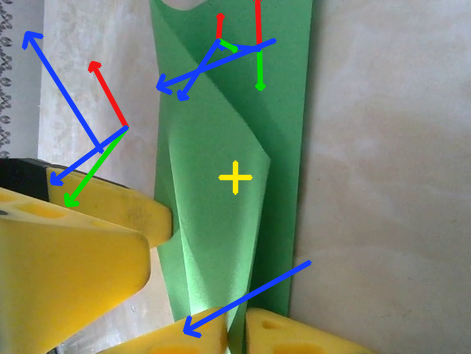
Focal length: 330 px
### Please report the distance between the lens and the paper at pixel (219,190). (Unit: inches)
roughly 4.1 inches

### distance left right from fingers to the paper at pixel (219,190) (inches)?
left: 0.2 inches

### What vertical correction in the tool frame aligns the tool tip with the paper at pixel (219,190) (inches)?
up: 1.2 inches

